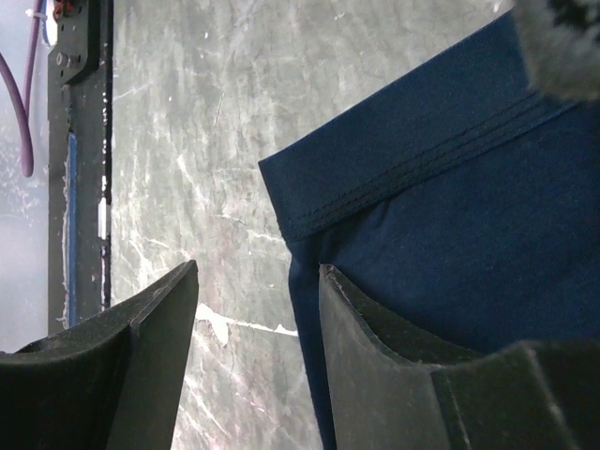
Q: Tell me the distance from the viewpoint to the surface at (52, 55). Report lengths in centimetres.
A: 36.6 cm
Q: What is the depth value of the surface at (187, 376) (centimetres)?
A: 22.0 cm
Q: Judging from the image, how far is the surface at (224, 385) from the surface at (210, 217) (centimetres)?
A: 8.4 cm
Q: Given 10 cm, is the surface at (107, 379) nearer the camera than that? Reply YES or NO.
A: YES
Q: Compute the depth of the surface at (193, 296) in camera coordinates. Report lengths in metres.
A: 0.139 m
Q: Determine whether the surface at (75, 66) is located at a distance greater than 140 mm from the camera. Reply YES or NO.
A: YES
